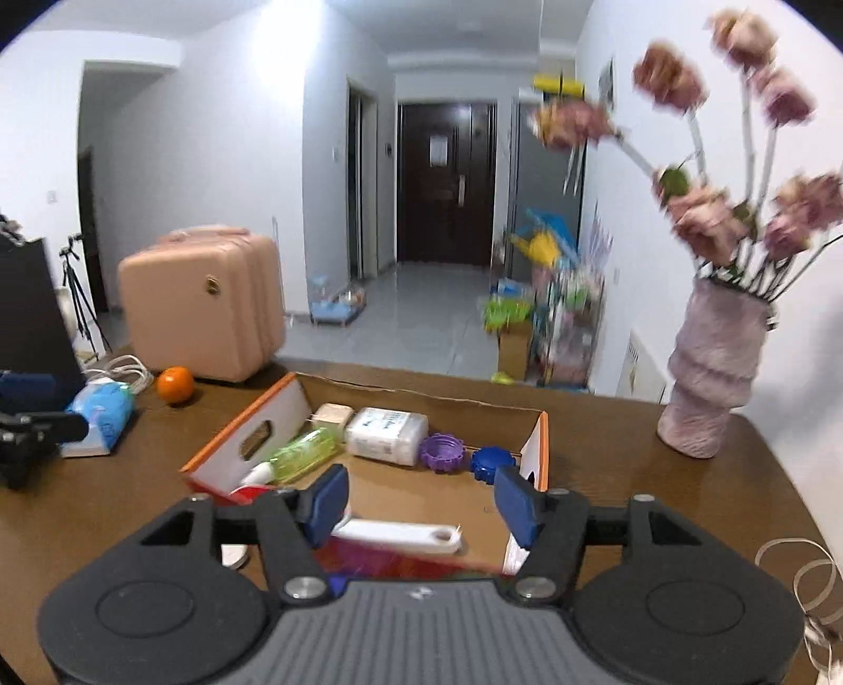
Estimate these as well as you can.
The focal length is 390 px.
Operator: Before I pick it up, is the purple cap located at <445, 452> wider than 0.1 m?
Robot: No
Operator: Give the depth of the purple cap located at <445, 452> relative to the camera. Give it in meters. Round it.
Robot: Looks like 0.45 m.
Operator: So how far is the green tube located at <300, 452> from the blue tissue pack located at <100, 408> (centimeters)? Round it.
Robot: Looks like 34 cm.
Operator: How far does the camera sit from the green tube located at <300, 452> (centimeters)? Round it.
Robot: About 43 cm from the camera.
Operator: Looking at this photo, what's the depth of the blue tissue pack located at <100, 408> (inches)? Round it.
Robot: Looks like 17 in.
